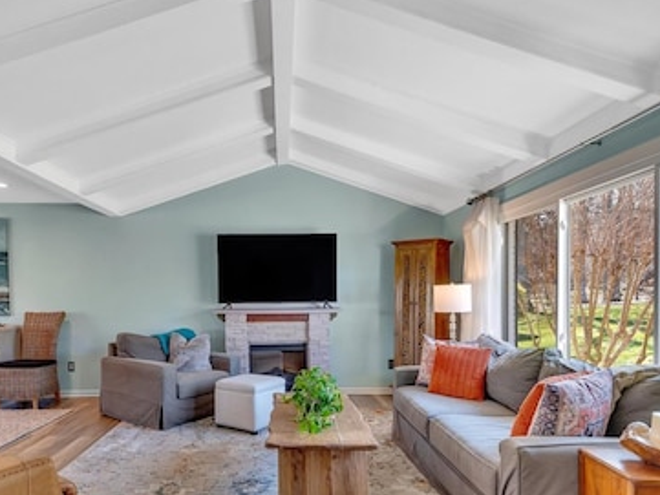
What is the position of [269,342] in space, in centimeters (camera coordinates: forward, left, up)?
(548, 73, -115)

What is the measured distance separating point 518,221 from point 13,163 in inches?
173

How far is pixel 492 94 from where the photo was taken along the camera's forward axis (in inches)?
131

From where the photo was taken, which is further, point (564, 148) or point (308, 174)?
point (308, 174)

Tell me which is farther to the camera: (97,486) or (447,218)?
(447,218)

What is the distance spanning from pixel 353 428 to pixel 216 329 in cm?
340

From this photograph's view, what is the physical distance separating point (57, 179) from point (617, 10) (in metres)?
4.05

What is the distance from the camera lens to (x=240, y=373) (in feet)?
16.9

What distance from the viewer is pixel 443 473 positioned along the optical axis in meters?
2.79

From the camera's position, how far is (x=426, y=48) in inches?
116

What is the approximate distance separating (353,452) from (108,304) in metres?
4.29

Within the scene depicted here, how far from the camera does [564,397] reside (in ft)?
7.30

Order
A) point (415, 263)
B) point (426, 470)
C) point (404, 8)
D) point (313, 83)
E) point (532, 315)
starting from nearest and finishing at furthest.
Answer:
1. point (404, 8)
2. point (426, 470)
3. point (313, 83)
4. point (532, 315)
5. point (415, 263)

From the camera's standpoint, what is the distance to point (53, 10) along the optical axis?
2.23 metres

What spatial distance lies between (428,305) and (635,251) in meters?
2.53

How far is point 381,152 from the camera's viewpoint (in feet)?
16.1

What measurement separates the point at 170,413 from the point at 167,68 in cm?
285

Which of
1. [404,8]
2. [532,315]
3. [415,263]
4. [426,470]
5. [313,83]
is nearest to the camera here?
[404,8]

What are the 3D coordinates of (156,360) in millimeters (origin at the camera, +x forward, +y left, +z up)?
(4588, 1787, -1170)

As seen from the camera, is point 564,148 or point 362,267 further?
point 362,267

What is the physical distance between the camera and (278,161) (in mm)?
5653

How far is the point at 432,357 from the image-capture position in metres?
3.92

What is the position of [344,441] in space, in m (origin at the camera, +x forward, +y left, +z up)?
(2.42, -0.07, -1.03)
